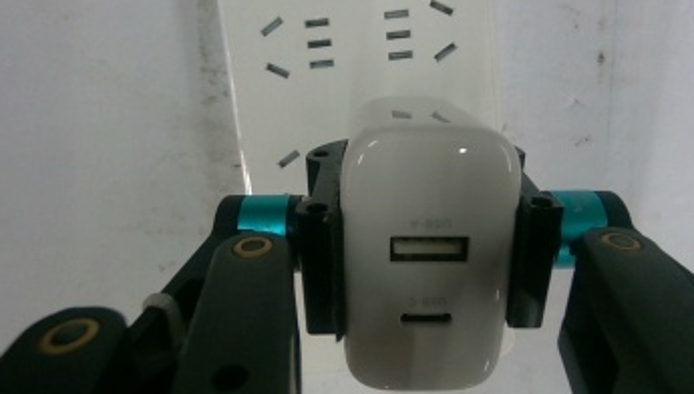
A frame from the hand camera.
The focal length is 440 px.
Q1. Depth reading at the surface at (268, 163) (inches)? Number only.
A1. 5.7

Q2. how much farther is the white USB charger @ (425, 262) compared to the surface at (278, 306)
Report lengths in inches. Number only.
A2. 1.0

Q3. Depth to the surface at (282, 310), please. Report lengths in inches. Number only.
A3. 2.5

